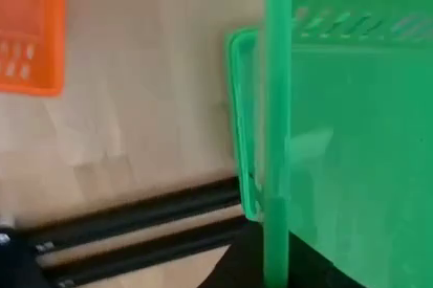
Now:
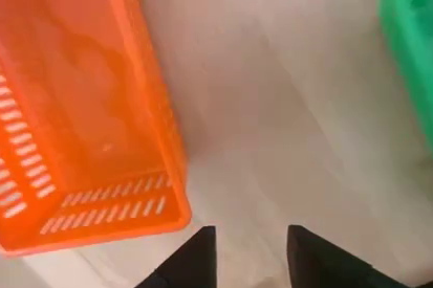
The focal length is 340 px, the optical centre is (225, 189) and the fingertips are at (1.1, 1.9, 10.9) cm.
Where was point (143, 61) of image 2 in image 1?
out of view
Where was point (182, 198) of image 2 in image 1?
[60, 72]
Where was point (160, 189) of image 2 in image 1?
[28, 56]
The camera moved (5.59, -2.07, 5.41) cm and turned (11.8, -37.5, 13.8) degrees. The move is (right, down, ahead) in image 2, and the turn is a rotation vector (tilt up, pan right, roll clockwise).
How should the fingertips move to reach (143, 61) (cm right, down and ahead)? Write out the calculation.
In image 1: out of view, so can't triangulate
Depth by eye: about 15.7 cm
Right of the camera = (x - centre x) * depth / focal length = (143 - 225) * 15.7 / 340 = -3.8 cm
Down from the camera = (y - centre y) * depth / focal length = (61 - 189) * 15.7 / 340 = -5.9 cm
From the fingertips = (right, down, depth) - fingertips = (-3.8, -5.9, 15.7) - (1.1, 1.9, 10.9) = (-4.9, -7.8, 4.8) cm
Between the fingers? no
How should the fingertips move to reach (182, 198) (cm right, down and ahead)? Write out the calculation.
In image 1: (60, 72)
Lens distortion: small
With the camera's turn undone = (60, 72) rotated by (-11.8, 37.5, -13.8) degrees = (283, 166)
Disparity in x = 283 - 182 = 101 px
Pixels from centre = 283 - 225 = 58 px
Depth = (focal length * move right - pixels from centre * move ahead) / disparity = (340 * 5.59 - 58 * 5.41) / 101 = (1900.6 - 313.78) / 101 = 1586.82 / 101 = 15.7 cm
Right of the camera = (x - centre x) * depth / focal length = (182 - 225) * 15.7 / 340 = -2.0 cm
Down from the camera = (y - centre y) * depth / focal length = (198 - 189) * 15.7 / 340 = 0.4 cm
From the fingertips = (right, down, depth) - fingertips = (-2.0, 0.4, 15.7) - (1.1, 1.9, 10.9) = (-3.1, -1.5, 4.8) cm
Between the fingers? no
